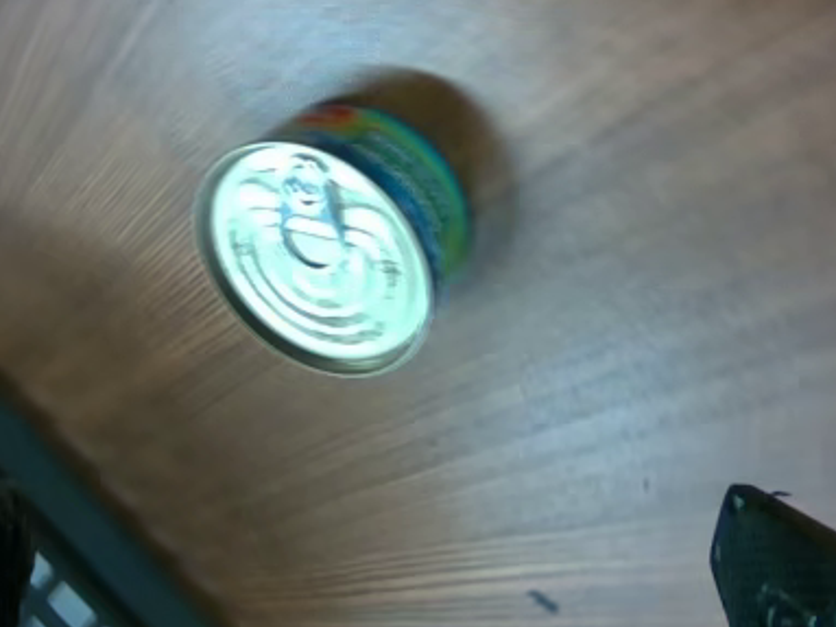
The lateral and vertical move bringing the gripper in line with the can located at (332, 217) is 11 millimetres to the left and 3 millimetres up.
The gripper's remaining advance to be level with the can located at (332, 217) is 100 millimetres.
